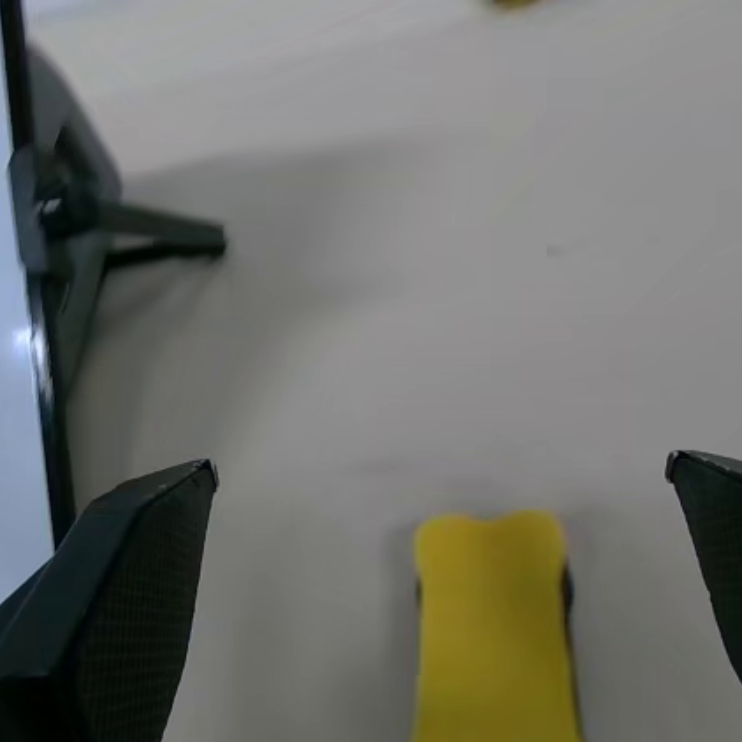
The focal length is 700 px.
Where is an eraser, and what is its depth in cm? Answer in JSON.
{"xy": [500, 688], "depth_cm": 14.9}
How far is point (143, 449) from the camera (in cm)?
22.7
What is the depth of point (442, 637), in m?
0.16
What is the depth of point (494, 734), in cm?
14.4
